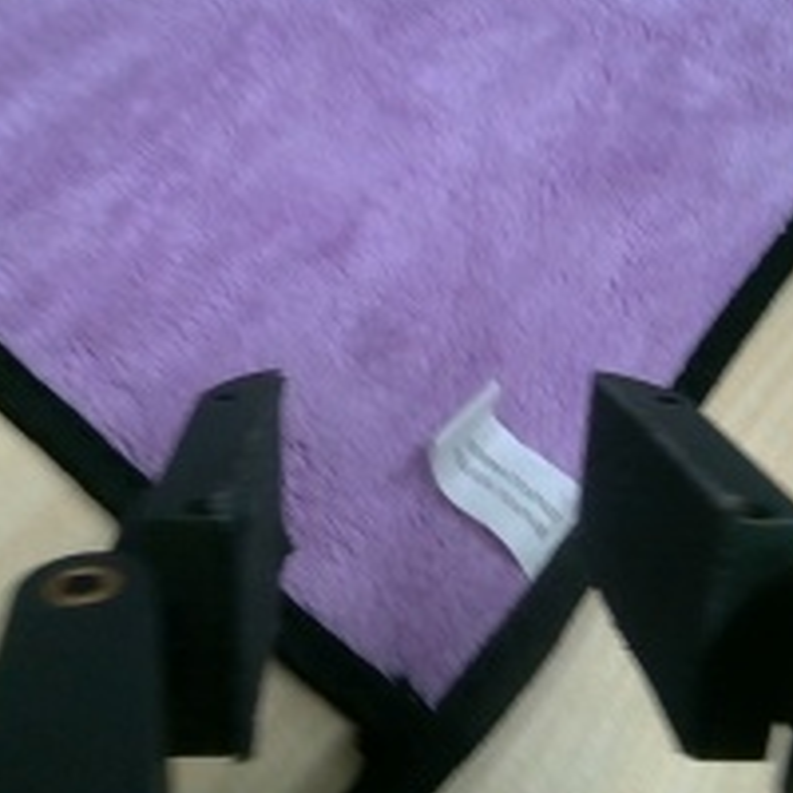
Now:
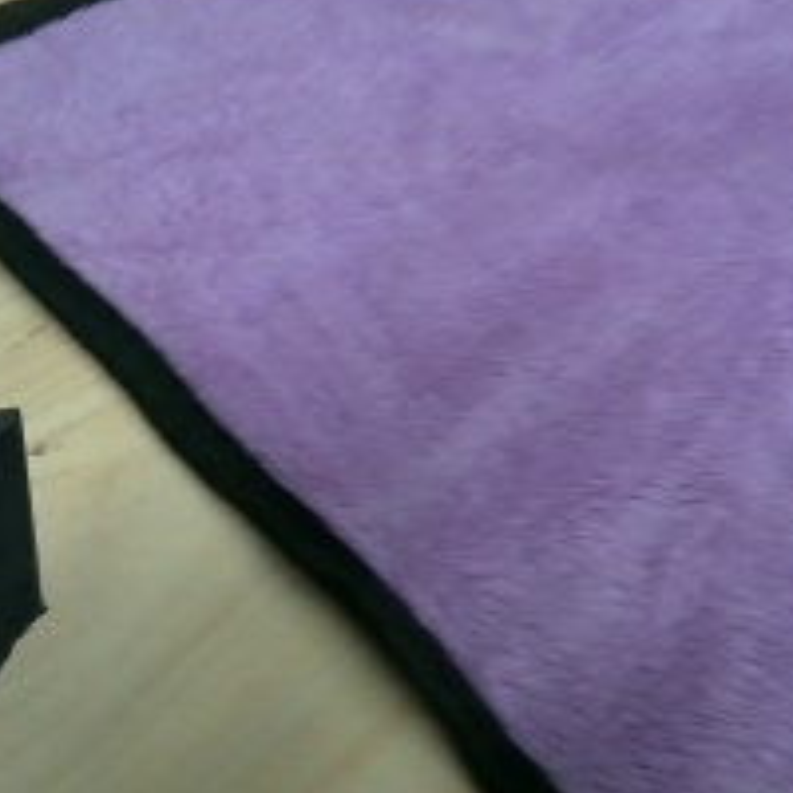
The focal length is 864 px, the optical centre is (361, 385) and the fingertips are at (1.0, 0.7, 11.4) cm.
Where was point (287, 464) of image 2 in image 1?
out of view
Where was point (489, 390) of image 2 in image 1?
out of view
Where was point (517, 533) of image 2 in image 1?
[7, 198]
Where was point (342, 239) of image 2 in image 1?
out of view
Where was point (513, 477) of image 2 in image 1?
[9, 162]
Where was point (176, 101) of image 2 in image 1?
out of view
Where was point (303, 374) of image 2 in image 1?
out of view
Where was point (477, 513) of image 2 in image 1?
out of view
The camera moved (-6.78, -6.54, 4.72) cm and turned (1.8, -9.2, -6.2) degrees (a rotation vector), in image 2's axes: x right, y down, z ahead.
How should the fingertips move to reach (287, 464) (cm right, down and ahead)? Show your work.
Match in image 1: out of view, so can't triangulate
Estimated depth ≈ 15.2 cm
Right of the camera = (x - centre x) · depth / focal length = (287 - 361) · 15.2 / 864 = -1.3 cm
Down from the camera = (y - centre y) · depth / focal length = (464 - 385) · 15.2 / 864 = 1.4 cm
Offset = (right, down, depth) - fingertips = (-1.3, 1.4, 15.2) - (1.0, 0.7, 11.4) = (-2.3, 0.7, 3.8) cm
Between the fingers? no
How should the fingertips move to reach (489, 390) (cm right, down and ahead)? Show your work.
Match in image 1: out of view, so can't triangulate
Estimated depth ≈ 16.2 cm
Right of the camera = (x - centre x) · depth / focal length = (489 - 361) · 16.2 / 864 = 2.4 cm
Down from the camera = (y - centre y) · depth / focal length = (390 - 385) · 16.2 / 864 = 0.1 cm
Offset = (right, down, depth) - fingertips = (2.4, 0.1, 16.2) - (1.0, 0.7, 11.4) = (1.4, -0.6, 4.8) cm
Between the fingers? no
